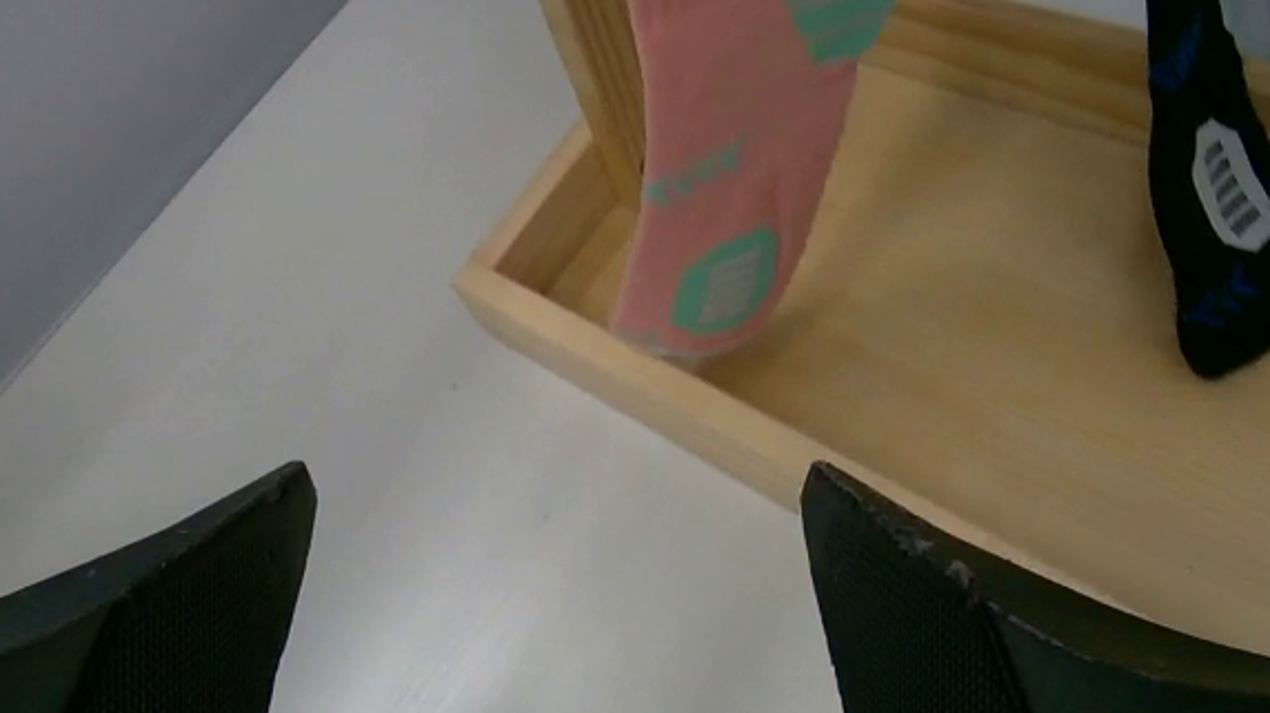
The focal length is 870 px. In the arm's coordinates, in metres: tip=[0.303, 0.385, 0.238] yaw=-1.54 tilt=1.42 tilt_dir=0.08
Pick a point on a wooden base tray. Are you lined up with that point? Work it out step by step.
Wooden base tray: pixel (969, 349)
Going straight down, the gripper lands at: (728, 702)
Offset right in the picture ≈ 0.112 m
Offset up in the picture ≈ 0.132 m
Picture right, in the arm's axes = (cos(yaw), sin(yaw)) = (cos(-1.54), sin(-1.54)) = (0.031, -1.000)
Picture up, in the arm's axes = (-sin(yaw), cos(yaw)) = (1.000, 0.031)
Move = offset right × picture right + offset up × picture up = 0.112 × (0.031, -1.000) + 0.132 × (1.000, 0.031) = (0.135, -0.108) m
Target = tip + move = (0.303, 0.385) + (0.135, -0.108) = (0.438, 0.277) m
Distance to move = √(0.135² + (-0.108)²) = 0.173 m
Lined up (within 0.02 m)? 0.173 ≥ 0.02, so no
